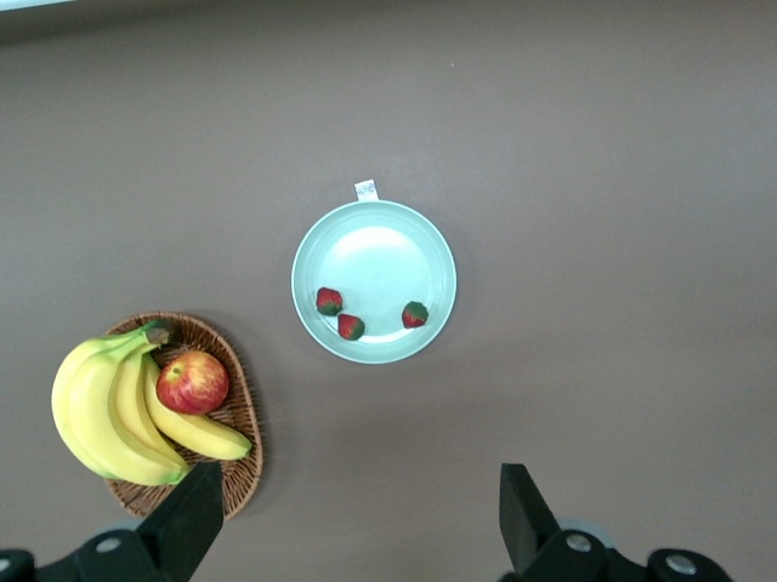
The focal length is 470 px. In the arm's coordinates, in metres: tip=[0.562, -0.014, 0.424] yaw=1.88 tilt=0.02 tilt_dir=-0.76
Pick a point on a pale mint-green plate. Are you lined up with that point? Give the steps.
Pale mint-green plate: pixel (376, 243)
Going straight down, the gripper lands at: (390, 313)
Gap right in the picture ~ -0.015 m
Gap up in the picture ~ 0.087 m
Picture right, in the arm's axes = (cos(yaw), sin(yaw)) = (cos(1.88), sin(1.88)) = (-0.304, 0.953)
Picture up, in the arm's axes = (-sin(yaw), cos(yaw)) = (-0.953, -0.304)
Move = gap right * picture right + gap up * picture up = -0.015 * (-0.304, 0.953) + 0.087 * (-0.953, -0.304) = (-0.078, -0.041) m
Target = tip + move = (0.562, -0.014) + (-0.078, -0.041) = (0.484, -0.055) m
Length of the move = sqrt((-0.078)**2 + (-0.041)**2) = 0.088 m
Lined up (within 0.02 m)? 0.088 >= 0.02, so no
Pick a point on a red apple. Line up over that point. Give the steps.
Red apple: pixel (192, 381)
Going straight down, the gripper lands at: (390, 313)
Gap right in the picture ~ -0.222 m
Gap up in the picture ~ -0.064 m
Picture right, in the arm's axes = (cos(yaw), sin(yaw)) = (cos(1.88), sin(1.88)) = (-0.304, 0.953)
Picture up, in the arm's axes = (-sin(yaw), cos(yaw)) = (-0.953, -0.304)
Move = gap right * picture right + gap up * picture up = -0.222 * (-0.304, 0.953) + (-0.064) * (-0.953, -0.304) = (0.128, -0.192) m
Target = tip + move = (0.562, -0.014) + (0.128, -0.192) = (0.690, -0.206) m
Length of the move = sqrt(0.128**2 + (-0.192)**2) = 0.231 m
Already lined up (within 0.02 m)? 0.231 >= 0.02, so no
